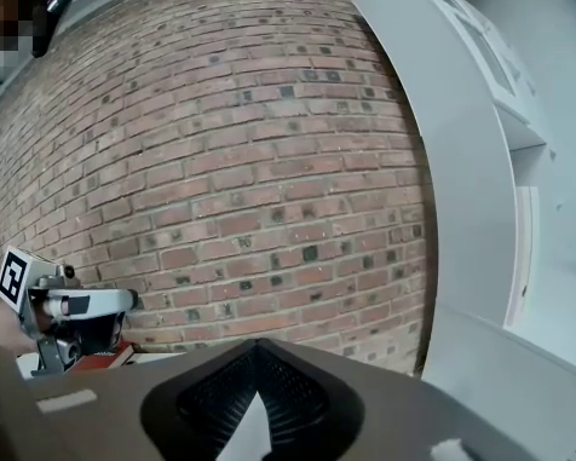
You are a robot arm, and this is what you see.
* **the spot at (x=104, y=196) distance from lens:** 0.393 metres
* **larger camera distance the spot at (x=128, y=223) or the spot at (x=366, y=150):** The spot at (x=366, y=150)
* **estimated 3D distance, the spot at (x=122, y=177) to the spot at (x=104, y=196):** 0.088 metres
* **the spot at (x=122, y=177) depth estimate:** 0.405 metres
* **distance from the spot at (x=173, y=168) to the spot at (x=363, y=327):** 0.750 metres
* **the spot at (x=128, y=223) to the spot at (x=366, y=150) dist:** 0.724 metres
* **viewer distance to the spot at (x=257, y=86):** 0.464 metres
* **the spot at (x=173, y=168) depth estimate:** 0.432 metres
